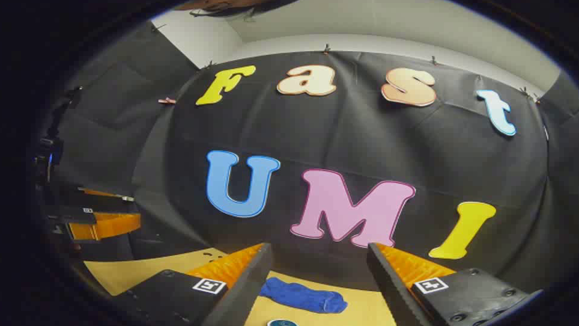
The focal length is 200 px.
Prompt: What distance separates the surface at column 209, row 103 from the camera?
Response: 0.994 meters

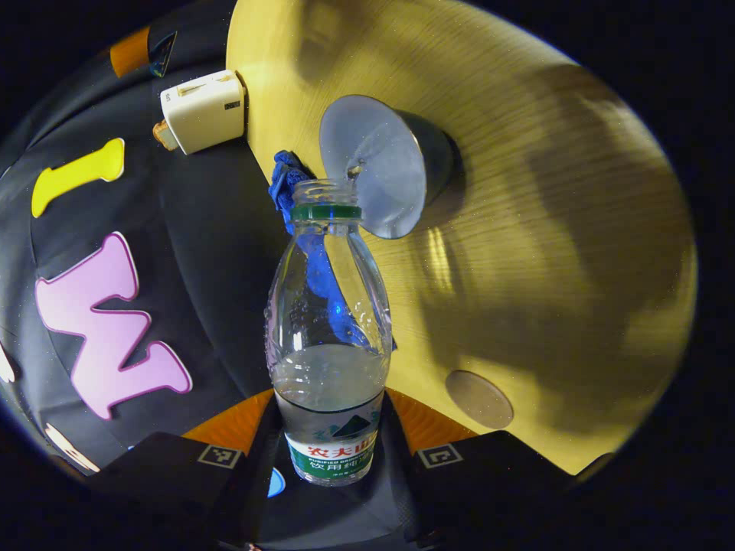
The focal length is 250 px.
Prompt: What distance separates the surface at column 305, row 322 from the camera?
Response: 0.089 meters

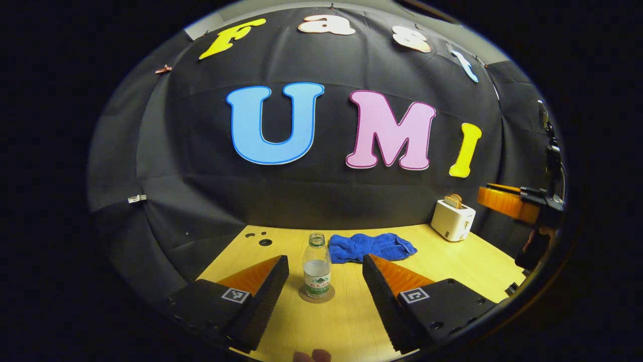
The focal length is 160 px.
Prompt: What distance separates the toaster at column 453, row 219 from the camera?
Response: 0.483 meters

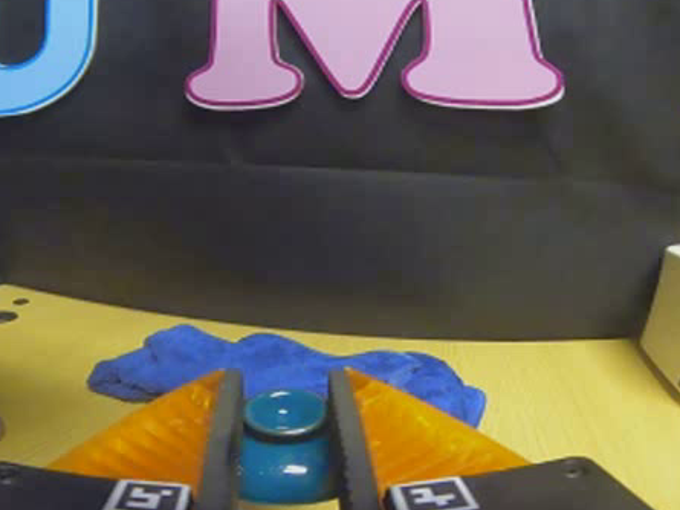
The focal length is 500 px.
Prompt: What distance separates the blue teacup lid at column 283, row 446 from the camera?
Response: 0.121 meters

